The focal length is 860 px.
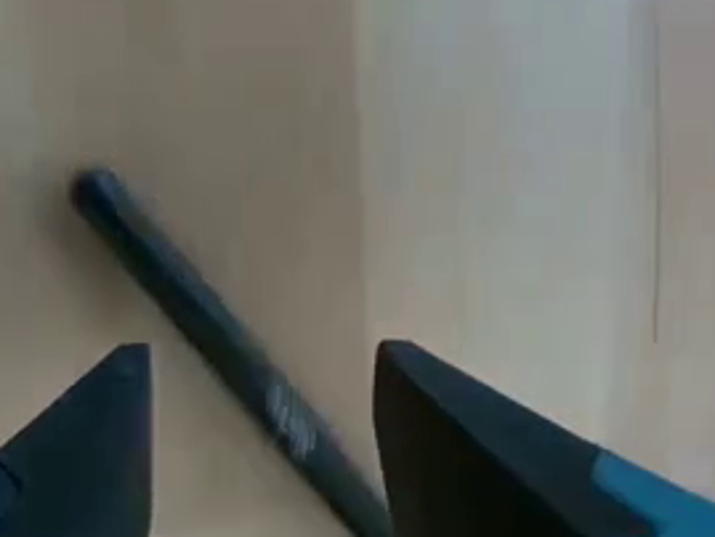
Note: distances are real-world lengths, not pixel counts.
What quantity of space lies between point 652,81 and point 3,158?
9.5 cm

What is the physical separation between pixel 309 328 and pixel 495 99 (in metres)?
0.042

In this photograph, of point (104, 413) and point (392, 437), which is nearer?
point (104, 413)

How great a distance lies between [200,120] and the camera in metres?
0.111

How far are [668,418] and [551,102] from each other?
63mm

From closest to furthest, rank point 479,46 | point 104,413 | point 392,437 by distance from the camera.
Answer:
point 104,413 < point 392,437 < point 479,46

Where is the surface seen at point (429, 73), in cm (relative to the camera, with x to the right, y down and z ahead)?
(0.9, -2.7, 12.2)

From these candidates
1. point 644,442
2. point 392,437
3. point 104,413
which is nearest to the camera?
point 104,413

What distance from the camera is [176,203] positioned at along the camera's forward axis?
113 mm

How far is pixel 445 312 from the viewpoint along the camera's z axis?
0.444ft

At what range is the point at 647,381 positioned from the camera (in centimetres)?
15.6

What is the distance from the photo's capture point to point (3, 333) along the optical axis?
0.108 meters

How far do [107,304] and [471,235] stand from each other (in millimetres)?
55

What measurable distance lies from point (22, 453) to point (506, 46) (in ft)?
0.286

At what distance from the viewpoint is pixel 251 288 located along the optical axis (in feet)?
0.397

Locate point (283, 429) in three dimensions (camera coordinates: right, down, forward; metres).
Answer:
(-0.011, 0.024, 0.128)

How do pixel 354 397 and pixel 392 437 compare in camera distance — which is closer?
pixel 392 437

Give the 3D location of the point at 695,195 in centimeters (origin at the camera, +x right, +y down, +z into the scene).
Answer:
(5.2, -1.2, 14.8)

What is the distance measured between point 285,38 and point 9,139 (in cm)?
3.8

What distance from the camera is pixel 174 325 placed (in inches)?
4.62

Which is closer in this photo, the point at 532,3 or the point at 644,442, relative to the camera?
the point at 532,3

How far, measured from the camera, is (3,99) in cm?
10.0

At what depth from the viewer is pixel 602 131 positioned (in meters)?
0.137
